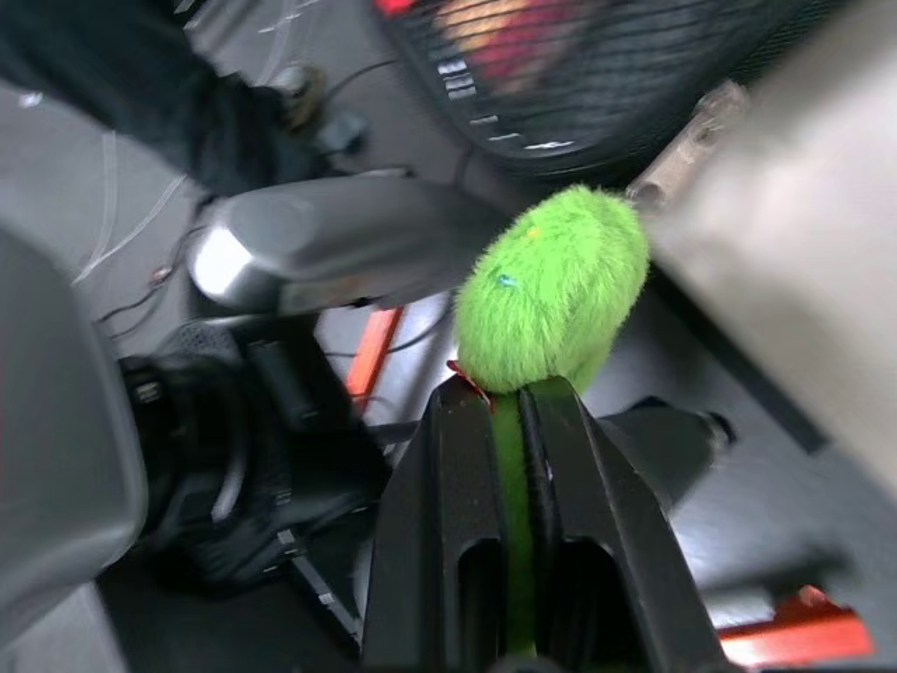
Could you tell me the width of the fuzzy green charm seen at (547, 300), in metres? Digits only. 0.027
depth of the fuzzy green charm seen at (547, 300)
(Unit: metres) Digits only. 0.085
